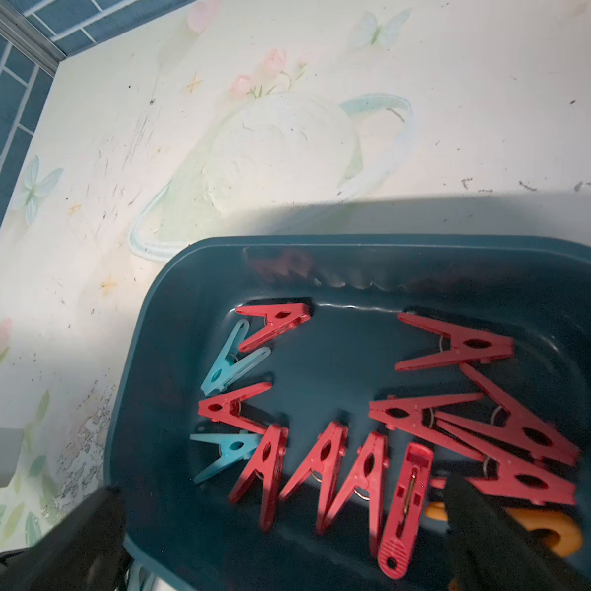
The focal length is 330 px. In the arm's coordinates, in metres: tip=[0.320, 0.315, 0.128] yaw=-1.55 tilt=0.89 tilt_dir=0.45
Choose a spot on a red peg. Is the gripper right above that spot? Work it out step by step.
Red peg: pixel (323, 460)
Where the gripper would land: (362, 463)
Offset right in the picture ≈ -0.022 m
Offset up in the picture ≈ 0.000 m
Picture right, in the arm's axes = (cos(yaw), sin(yaw)) = (cos(-1.55), sin(-1.55)) = (0.021, -1.000)
Picture up, in the arm's axes = (-sin(yaw), cos(yaw)) = (1.000, 0.021)
Move = offset right × picture right + offset up × picture up = -0.022 × (0.021, -1.000) + 0.000 × (1.000, 0.021) = (0.000, 0.022) m
Target = tip + move = (0.320, 0.315) + (0.000, 0.022) = (0.320, 0.337) m
Length of the move = √(0.000² + 0.022²) = 0.022 m
Lined up (within 0.02 m)? 0.022 ≥ 0.02, so no
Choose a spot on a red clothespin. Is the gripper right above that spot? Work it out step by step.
Red clothespin: pixel (264, 464)
Where the gripper would land: (362, 463)
Offset right in the picture ≈ -0.060 m
Offset up in the picture ≈ -0.004 m
Picture right, in the arm's axes = (cos(yaw), sin(yaw)) = (cos(-1.55), sin(-1.55)) = (0.021, -1.000)
Picture up, in the arm's axes = (-sin(yaw), cos(yaw)) = (1.000, 0.021)
Move = offset right × picture right + offset up × picture up = -0.060 × (0.021, -1.000) + (-0.004) × (1.000, 0.021) = (-0.005, 0.060) m
Target = tip + move = (0.320, 0.315) + (-0.005, 0.060) = (0.315, 0.375) m
Length of the move = √((-0.005)² + 0.060²) = 0.060 m
Lined up (within 0.02 m)? 0.060 ≥ 0.02, so no
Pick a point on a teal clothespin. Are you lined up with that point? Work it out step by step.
Teal clothespin: pixel (225, 372)
Where the gripper would land: (362, 463)
Offset right in the picture ≈ -0.092 m
Offset up in the picture ≈ 0.051 m
Picture right, in the arm's axes = (cos(yaw), sin(yaw)) = (cos(-1.55), sin(-1.55)) = (0.021, -1.000)
Picture up, in the arm's axes = (-sin(yaw), cos(yaw)) = (1.000, 0.021)
Move = offset right × picture right + offset up × picture up = -0.092 × (0.021, -1.000) + 0.051 × (1.000, 0.021) = (0.049, 0.093) m
Target = tip + move = (0.320, 0.315) + (0.049, 0.093) = (0.369, 0.408) m
Length of the move = √(0.049² + 0.093²) = 0.105 m
Lined up (within 0.02 m)? 0.105 ≥ 0.02, so no
